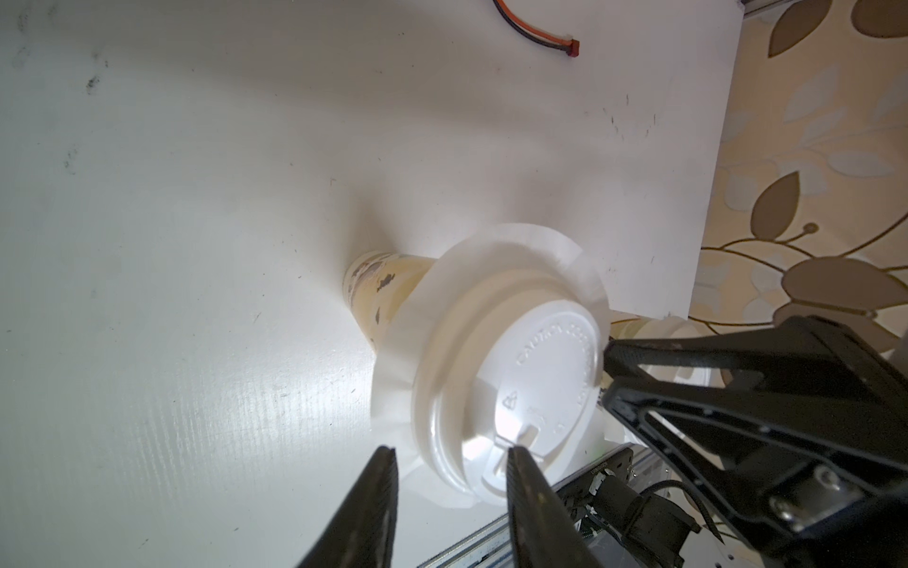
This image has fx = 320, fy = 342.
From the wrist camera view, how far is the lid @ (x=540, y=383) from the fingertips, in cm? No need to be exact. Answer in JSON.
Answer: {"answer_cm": 4}
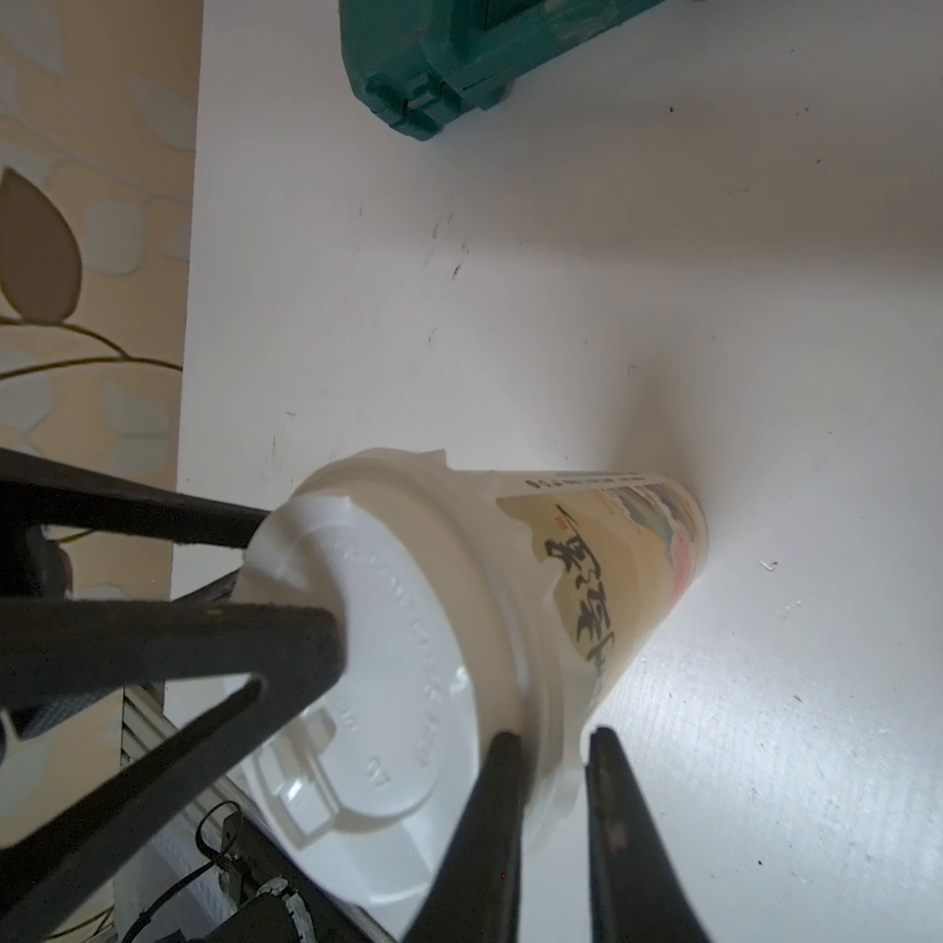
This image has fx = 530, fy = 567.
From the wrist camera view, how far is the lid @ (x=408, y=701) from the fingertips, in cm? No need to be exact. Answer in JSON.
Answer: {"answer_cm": 3}
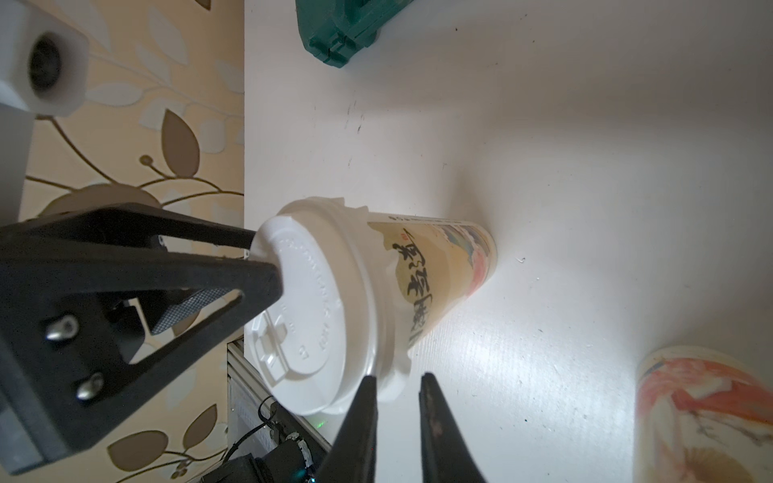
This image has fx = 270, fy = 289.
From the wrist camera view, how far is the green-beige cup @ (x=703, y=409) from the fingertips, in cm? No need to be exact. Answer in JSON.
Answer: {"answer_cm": 13}
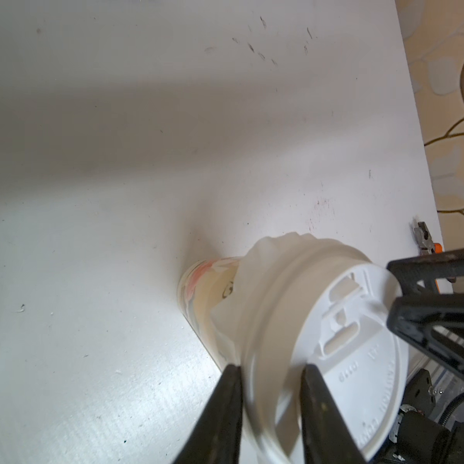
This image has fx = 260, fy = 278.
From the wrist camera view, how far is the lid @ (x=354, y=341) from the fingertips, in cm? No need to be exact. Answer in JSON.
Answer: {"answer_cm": 4}
